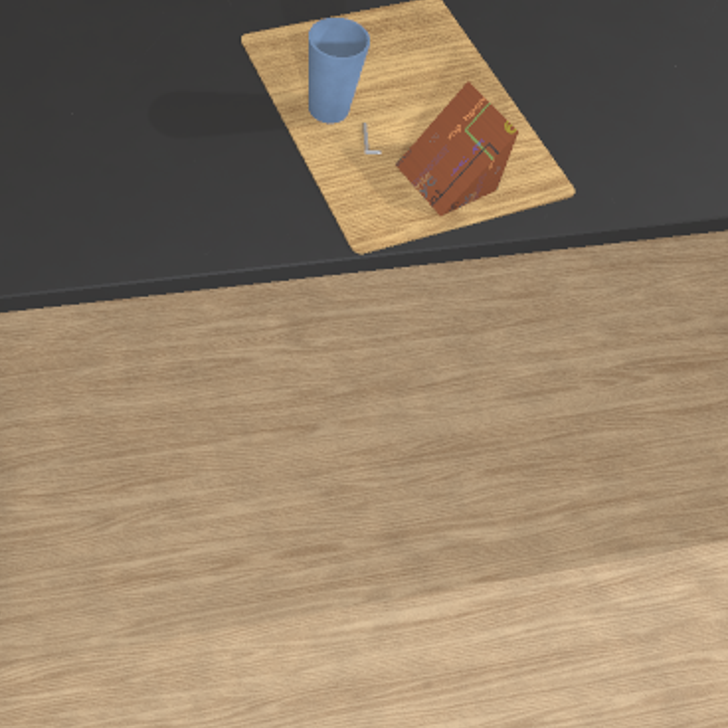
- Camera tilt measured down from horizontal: 57°
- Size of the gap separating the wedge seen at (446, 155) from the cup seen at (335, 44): 8.4 cm
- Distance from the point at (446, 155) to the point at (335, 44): 17.5 cm
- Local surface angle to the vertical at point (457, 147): 41°
